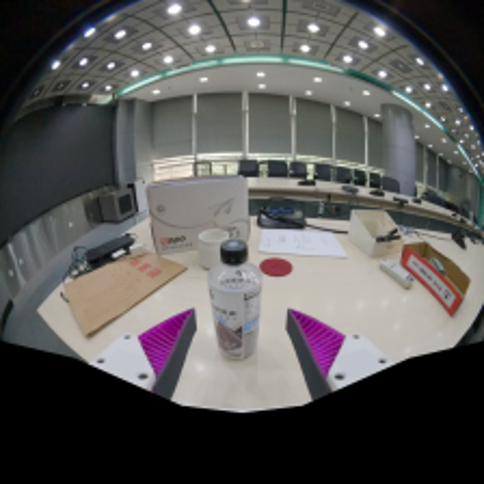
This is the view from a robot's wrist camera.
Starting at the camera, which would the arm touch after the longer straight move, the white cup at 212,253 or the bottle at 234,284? the white cup
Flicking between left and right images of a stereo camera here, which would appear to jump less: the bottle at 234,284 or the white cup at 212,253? the white cup
